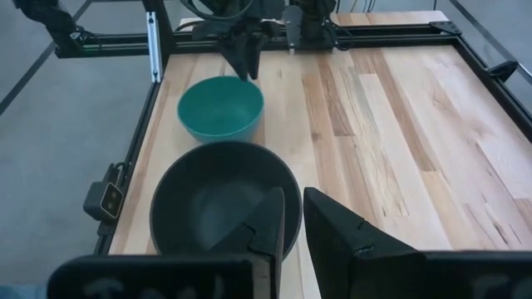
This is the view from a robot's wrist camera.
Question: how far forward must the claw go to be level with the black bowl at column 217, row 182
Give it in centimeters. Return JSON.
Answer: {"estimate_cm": 20.4}

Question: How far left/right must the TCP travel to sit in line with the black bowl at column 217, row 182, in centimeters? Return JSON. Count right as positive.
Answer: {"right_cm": -7.3}

